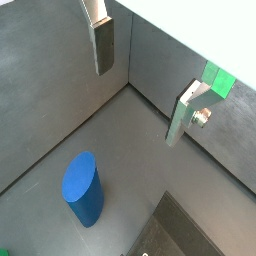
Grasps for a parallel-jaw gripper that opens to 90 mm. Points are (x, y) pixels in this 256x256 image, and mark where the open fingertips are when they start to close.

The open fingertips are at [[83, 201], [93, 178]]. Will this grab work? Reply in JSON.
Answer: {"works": false, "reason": "too_narrow"}

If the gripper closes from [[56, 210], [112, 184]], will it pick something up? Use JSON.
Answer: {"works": true}

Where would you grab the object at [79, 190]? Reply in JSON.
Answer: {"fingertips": [[52, 191], [116, 183]]}

